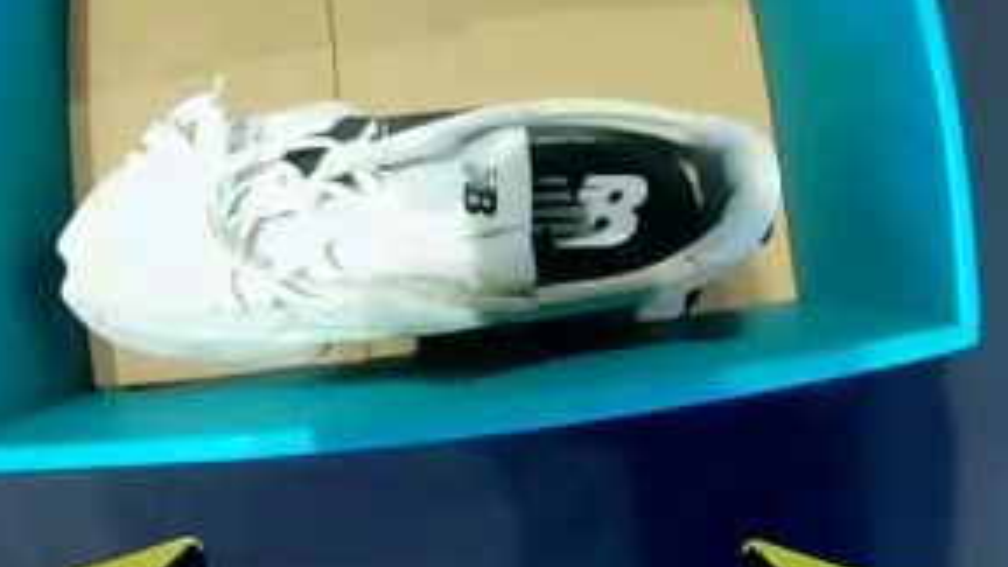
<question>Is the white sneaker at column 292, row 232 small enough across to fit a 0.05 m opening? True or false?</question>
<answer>false</answer>
